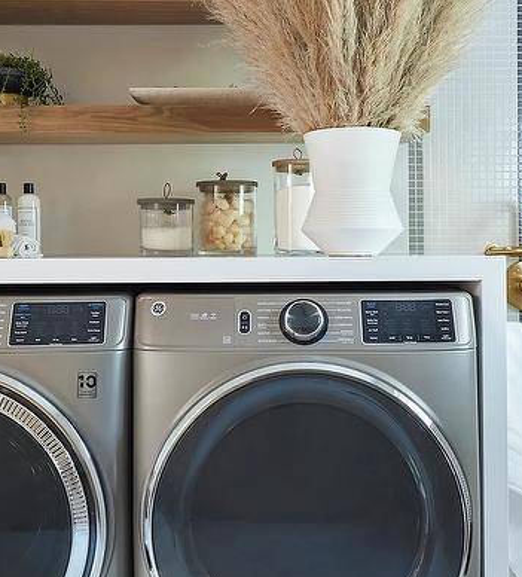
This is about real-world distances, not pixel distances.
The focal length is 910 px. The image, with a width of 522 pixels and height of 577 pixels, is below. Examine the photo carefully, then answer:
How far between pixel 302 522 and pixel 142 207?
36.6 inches

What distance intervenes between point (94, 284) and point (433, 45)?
2.61ft

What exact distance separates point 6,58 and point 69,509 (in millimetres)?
1298

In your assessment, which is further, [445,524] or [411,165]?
[411,165]

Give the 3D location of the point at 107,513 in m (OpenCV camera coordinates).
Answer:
(-0.27, 0.40, 1.62)

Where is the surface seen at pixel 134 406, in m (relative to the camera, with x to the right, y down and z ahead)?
(-0.23, 0.21, 1.65)

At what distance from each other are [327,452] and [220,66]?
1.39m

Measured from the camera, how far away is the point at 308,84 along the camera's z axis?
175cm

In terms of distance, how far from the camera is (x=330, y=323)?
5.35 feet

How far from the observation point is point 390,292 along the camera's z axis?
1684mm

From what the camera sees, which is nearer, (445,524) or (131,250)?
(445,524)

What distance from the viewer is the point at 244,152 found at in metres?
2.62

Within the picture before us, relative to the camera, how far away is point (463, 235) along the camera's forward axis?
2.60 meters

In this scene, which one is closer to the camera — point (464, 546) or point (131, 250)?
point (464, 546)

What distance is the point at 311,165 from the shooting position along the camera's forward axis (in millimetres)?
1782

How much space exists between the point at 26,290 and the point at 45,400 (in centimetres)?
25

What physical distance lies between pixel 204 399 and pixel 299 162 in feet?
2.38

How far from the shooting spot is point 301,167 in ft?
6.92

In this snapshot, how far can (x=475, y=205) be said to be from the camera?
260cm

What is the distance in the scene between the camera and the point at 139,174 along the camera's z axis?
262 cm

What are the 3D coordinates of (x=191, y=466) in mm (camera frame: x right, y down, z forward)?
(-123, 314, 1609)
